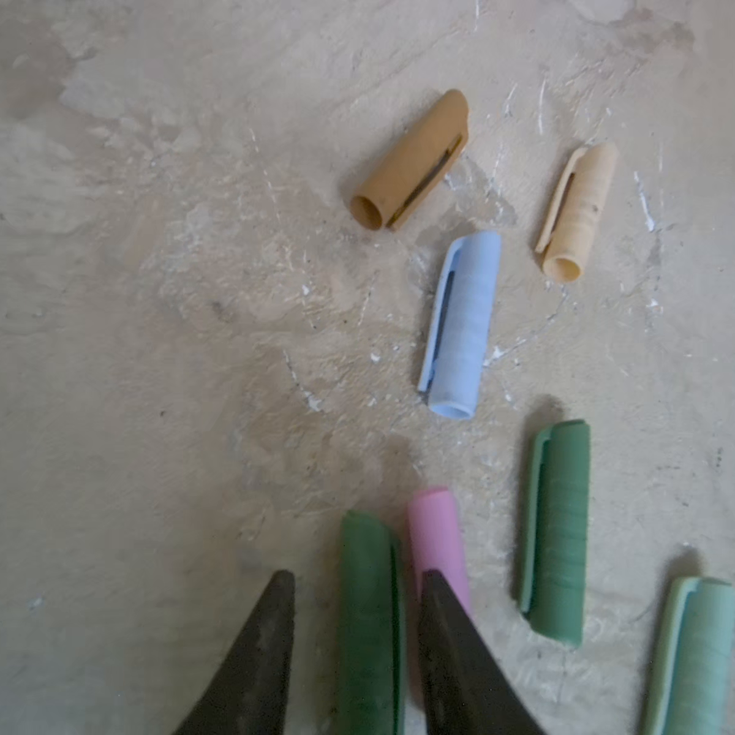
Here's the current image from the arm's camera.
end effector tip to the pink cap at (x=437, y=535) distance (cm):
2.6
the dark green cap at (x=369, y=636) distance (gripper tips) (cm):
1.0
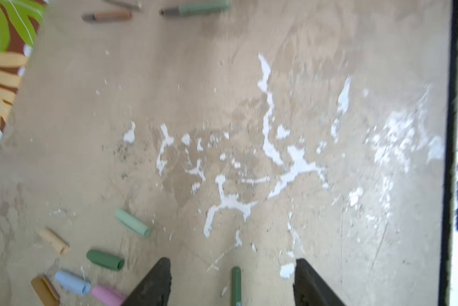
end effector tip to the green pen at (x=236, y=299) distance (cm):
14.4
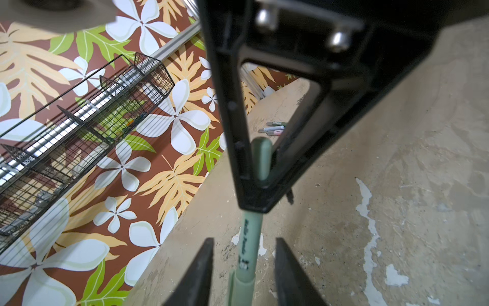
end effector tip to the clipped cap at (x=240, y=288) distance (cm):
1.9
